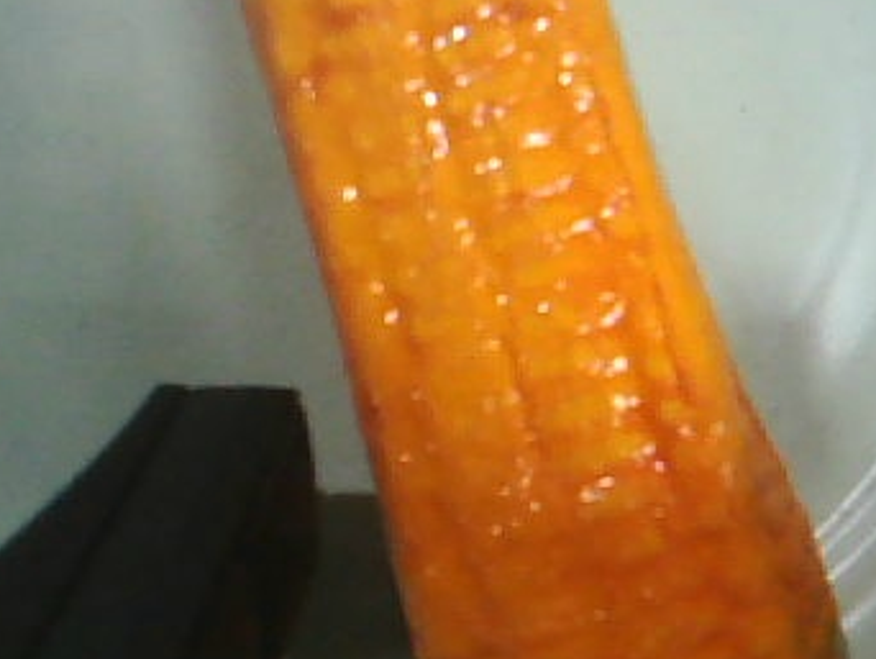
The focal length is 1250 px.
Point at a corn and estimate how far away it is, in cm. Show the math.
Position in the image: (618, 596)
Edge pixels: (328, 288), (661, 185)
Size in the image = √((661 - 328)² + (288 - 185)²) = 349 px
Physical size ≈ 3.1 cm
Distance from the camera = focal length · physical size / size in the image = 1250 · 3.1 / 349 = 11.1 cm
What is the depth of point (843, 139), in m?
0.153
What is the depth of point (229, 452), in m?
0.098
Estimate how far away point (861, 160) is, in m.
0.153
